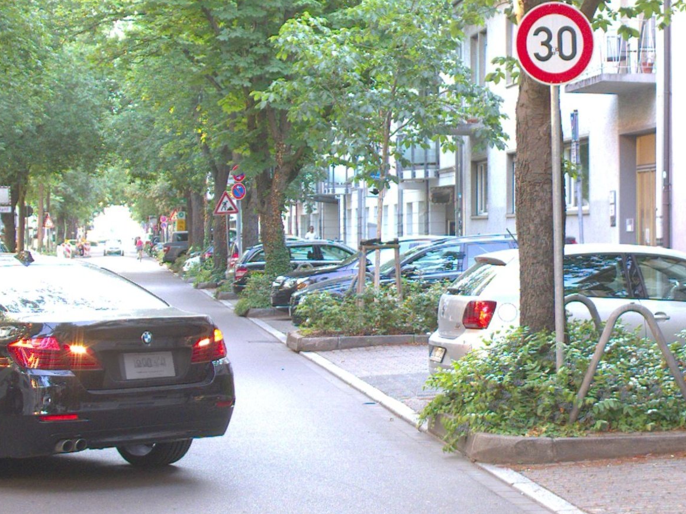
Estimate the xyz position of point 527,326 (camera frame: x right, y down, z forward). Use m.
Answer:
(1.57, 0.59, 17.21)

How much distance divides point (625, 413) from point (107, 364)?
3952mm

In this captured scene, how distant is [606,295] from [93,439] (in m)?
6.47

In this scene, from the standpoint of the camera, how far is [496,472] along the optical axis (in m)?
13.8

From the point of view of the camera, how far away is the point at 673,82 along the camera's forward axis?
113 ft

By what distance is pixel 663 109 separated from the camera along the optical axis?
35.6 metres

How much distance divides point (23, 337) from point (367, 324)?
18329 millimetres

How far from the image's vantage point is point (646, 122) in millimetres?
36804

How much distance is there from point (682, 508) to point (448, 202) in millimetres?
48157

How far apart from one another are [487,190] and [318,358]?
2785cm

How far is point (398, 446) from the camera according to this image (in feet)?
50.4

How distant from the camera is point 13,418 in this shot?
39.4ft

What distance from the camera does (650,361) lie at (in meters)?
15.9

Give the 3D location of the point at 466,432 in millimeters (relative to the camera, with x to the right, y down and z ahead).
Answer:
(889, 1257, 14595)

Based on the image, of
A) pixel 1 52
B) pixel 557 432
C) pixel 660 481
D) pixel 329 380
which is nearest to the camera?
pixel 660 481

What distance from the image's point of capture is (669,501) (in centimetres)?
1201

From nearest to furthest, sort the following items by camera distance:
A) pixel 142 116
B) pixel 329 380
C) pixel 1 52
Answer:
pixel 329 380 → pixel 1 52 → pixel 142 116

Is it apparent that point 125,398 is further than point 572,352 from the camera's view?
No

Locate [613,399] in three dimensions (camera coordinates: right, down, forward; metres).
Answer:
(1.99, 1.04, 14.91)

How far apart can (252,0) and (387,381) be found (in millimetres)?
21338

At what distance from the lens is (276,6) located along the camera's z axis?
39096 mm

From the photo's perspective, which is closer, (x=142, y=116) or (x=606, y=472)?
(x=606, y=472)

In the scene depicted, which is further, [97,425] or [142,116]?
[142,116]
